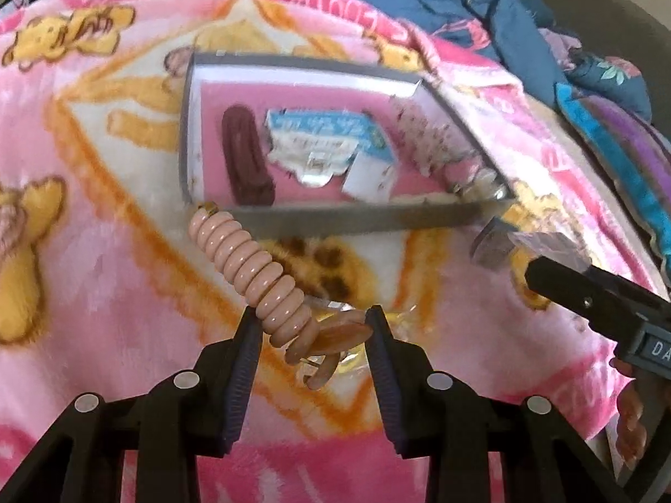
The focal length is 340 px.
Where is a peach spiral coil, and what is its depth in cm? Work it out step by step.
Pixel: (248, 268)
Edges: (216, 210), (341, 355)
Size in the image = √((341 − 216)² + (355 − 210)²) = 191 px
Physical size ≈ 6.9 cm
Depth = focal length × physical size / size in the image = 340 × 6.9 / 191 = 12.3 cm
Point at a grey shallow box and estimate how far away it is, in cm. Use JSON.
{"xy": [310, 218], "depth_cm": 23.3}
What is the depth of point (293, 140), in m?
0.273
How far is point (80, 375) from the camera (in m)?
0.146
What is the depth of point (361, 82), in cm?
40.2
